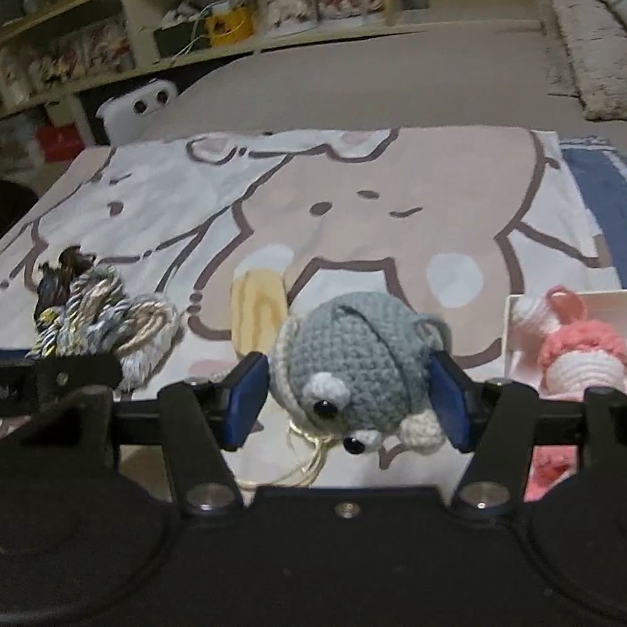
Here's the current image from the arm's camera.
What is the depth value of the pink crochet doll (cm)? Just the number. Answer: 22.9
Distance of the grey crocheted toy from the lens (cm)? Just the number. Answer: 12.4
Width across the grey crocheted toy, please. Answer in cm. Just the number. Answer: 4.5
